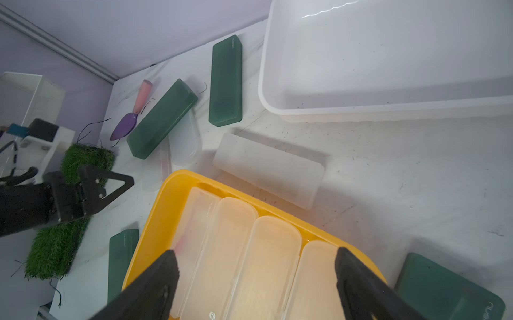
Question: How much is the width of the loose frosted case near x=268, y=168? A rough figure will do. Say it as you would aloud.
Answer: seven centimetres

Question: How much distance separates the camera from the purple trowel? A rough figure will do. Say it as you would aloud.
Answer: fifty-six centimetres

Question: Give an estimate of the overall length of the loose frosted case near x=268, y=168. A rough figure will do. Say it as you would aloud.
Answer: nineteen centimetres

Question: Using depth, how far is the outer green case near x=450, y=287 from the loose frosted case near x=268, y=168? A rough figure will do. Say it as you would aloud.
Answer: twenty-three centimetres

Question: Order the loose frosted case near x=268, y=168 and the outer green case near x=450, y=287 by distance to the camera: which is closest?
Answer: the outer green case

